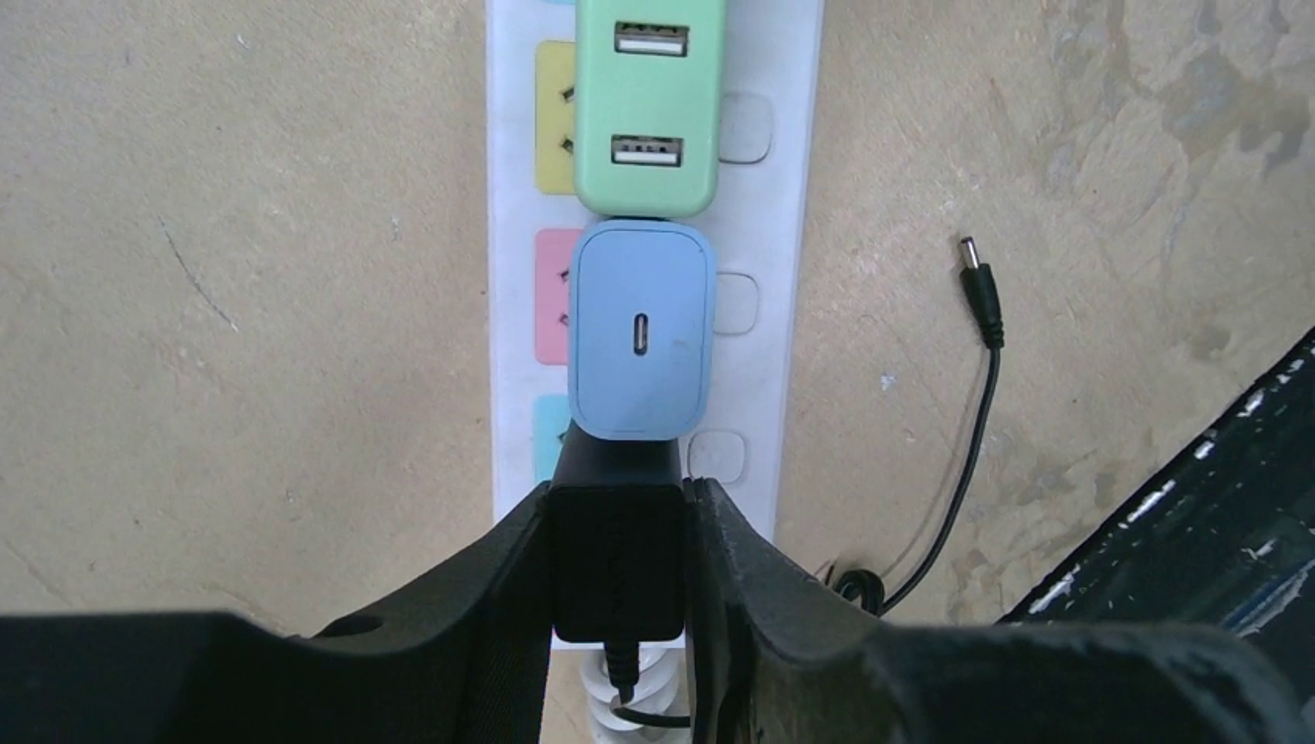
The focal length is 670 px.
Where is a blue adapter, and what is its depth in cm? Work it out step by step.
Pixel: (641, 262)
Edges: (638, 439), (644, 220)
Apparent span = √((644 - 638)² + (439 - 220)²) = 219 px
Real span ≈ 4.5 cm
Distance from the camera = focal length · real span / apparent span = 670 · 4.5 / 219 = 13.8 cm
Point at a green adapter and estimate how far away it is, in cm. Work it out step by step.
Pixel: (650, 45)
Edges: (575, 106), (718, 110)
Apparent span = √((718 - 575)² + (110 - 106)²) = 143 px
Real span ≈ 2.8 cm
Distance from the camera = focal length · real span / apparent span = 670 · 2.8 / 143 = 13.1 cm
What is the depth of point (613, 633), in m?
0.138
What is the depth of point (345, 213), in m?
0.185
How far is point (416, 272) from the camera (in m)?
0.190
